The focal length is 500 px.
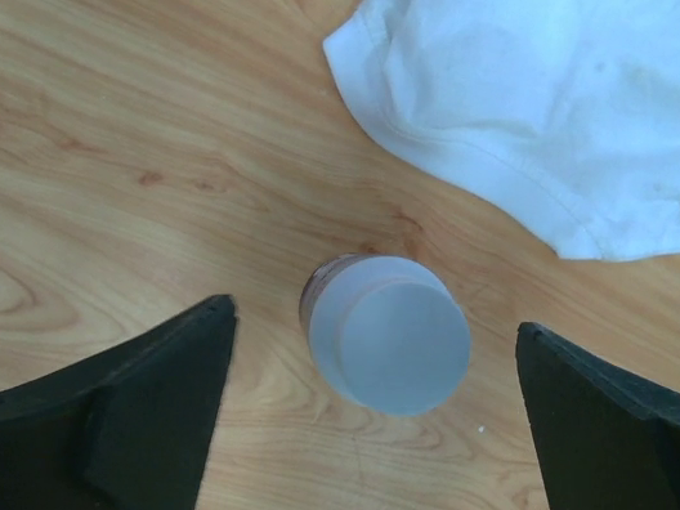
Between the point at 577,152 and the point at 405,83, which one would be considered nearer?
the point at 405,83

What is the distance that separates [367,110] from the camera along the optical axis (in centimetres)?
21.8

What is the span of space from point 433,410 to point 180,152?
0.161 meters

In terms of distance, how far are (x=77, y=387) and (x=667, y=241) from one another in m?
0.261

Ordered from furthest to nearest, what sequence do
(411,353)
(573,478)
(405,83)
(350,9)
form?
(350,9) → (405,83) → (411,353) → (573,478)

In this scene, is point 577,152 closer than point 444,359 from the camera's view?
No

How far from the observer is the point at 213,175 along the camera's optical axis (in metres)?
0.219

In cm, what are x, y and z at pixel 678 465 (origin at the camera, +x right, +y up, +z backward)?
(4.6, -2.9, -6.4)

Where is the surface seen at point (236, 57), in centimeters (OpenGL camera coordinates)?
(-4.4, 8.4, -21.9)

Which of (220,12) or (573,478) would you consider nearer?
(573,478)

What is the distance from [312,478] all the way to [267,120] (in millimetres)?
160

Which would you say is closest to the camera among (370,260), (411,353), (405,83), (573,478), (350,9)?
(573,478)

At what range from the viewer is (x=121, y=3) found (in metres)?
0.213

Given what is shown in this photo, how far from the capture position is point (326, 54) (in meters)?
0.218

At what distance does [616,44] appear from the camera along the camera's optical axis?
0.208 m

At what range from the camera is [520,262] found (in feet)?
0.778

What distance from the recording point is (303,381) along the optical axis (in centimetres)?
22.5

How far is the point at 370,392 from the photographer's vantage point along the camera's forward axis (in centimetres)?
13.7

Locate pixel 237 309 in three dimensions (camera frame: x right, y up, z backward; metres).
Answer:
(-0.044, -0.024, -0.221)

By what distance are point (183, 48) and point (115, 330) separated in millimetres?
122

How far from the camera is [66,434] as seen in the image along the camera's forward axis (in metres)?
0.074

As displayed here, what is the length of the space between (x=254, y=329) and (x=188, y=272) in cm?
3.7

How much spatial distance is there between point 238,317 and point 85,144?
3.71 inches
